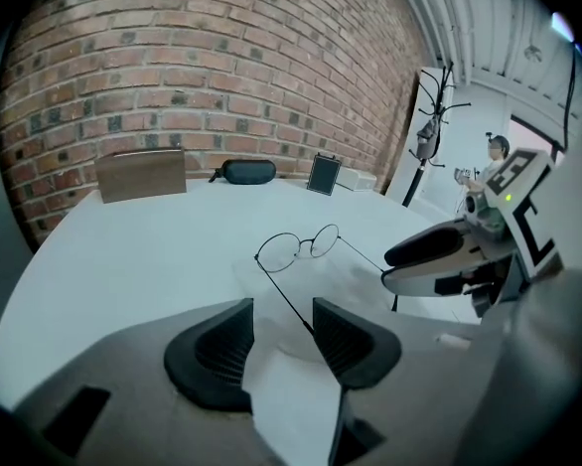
### Say the depth of the point at (271, 118). Give it in centimetres. Leave out the unit.
42.0

### How far away does the point at (193, 190) sit from the point where this was shot in centimetres? Leave out the unit.
31.5

### Given the point at (202, 261) and the point at (168, 282), return the one farther from the camera.
point at (202, 261)

### What's the camera's distance to the point at (295, 218) in centimetres? Leave out the unit.
30.7

### Please verify whether the lens is less than 30 centimeters from the point at (392, 296). (yes/no)
yes

### What's the length of the vector from the point at (245, 273) to the point at (295, 218) in centimetres? Leave out the unit.
17.1

### Could you estimate how far the point at (245, 273) is from the camera in centimetres? Leave out the unit.
16.9

### Estimate the real-world distance between the point at (392, 296) and the point at (193, 190). Give it in centimetres. Leave out the unit.
44.7

